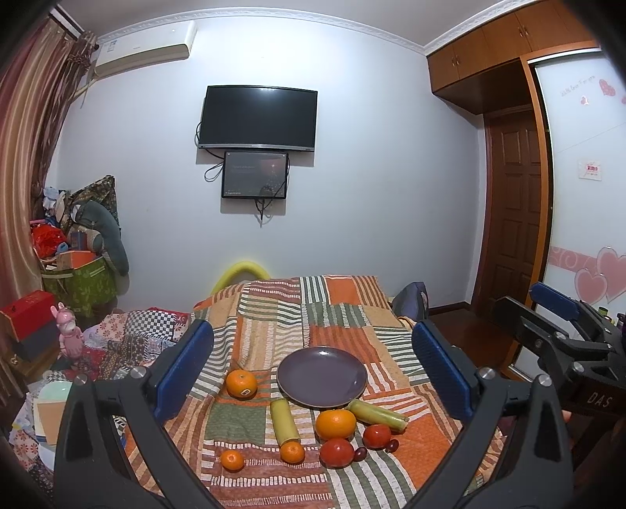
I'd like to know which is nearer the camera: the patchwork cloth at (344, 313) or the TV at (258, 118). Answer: the patchwork cloth
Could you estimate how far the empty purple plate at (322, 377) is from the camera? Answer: 1.6 feet
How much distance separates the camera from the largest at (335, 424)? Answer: 1.0 feet
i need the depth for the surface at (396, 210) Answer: 5.6 feet
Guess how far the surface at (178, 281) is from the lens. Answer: 4.7 feet
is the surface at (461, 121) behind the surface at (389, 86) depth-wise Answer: yes
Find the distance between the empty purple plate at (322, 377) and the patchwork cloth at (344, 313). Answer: 1.0 feet
